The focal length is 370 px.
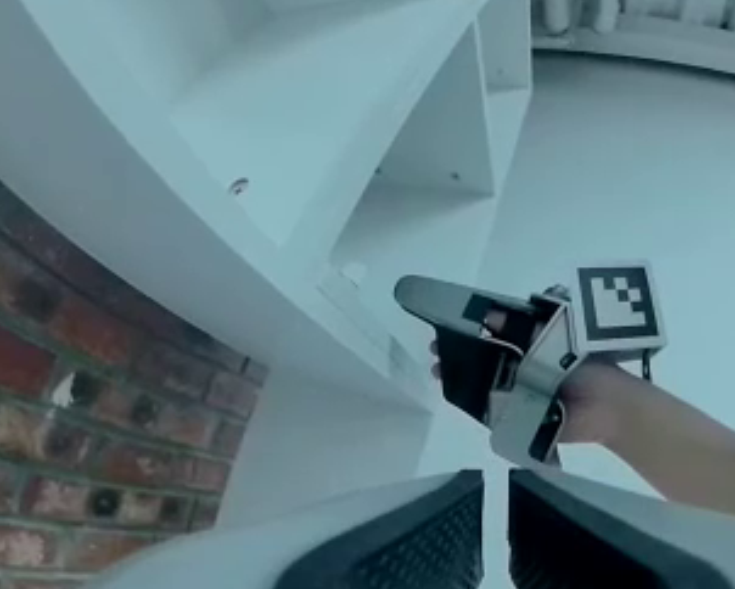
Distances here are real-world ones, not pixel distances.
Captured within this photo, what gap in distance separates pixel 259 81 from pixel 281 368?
348 mm

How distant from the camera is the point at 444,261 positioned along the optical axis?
486mm

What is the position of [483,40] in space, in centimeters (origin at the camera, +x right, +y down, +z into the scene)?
(17.9, -47.6, 58.0)

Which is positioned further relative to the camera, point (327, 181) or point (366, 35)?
point (366, 35)

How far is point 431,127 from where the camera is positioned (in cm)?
45.2

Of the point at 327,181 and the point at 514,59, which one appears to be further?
the point at 514,59

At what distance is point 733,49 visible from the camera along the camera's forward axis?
0.753m

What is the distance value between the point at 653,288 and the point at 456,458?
55.0 cm

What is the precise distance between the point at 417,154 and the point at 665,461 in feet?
1.553

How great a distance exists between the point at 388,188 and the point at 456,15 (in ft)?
1.073

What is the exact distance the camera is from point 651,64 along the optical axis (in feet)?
3.359

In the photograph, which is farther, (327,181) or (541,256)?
(541,256)

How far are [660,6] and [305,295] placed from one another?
180.1cm

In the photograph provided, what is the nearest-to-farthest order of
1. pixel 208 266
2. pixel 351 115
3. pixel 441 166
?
pixel 208 266
pixel 351 115
pixel 441 166

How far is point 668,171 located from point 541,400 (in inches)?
39.49

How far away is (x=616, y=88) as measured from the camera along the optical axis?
1007 mm

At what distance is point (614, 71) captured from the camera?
1061mm

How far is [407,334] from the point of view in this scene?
1.486 feet

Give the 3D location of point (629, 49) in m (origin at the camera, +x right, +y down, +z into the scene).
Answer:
(0.916, -0.977, 1.000)

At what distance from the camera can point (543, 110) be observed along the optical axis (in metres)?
1.058

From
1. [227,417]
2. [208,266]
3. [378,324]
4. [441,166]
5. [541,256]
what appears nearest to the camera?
[208,266]

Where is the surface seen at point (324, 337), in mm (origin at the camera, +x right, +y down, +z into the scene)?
(-26, 26, 233)

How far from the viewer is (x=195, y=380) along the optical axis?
0.505m
